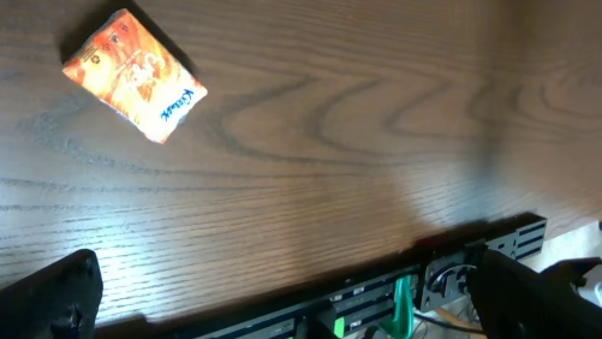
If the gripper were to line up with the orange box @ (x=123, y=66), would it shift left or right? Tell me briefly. Should be left.
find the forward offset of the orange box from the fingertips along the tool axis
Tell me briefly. Roughly 156 millimeters ahead of the tips.
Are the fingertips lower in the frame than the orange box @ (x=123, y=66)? Yes.
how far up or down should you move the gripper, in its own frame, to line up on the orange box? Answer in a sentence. Shift 6 millimeters up to line up.
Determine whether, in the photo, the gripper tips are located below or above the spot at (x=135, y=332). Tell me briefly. In the photo, the gripper tips are above the spot at (x=135, y=332).
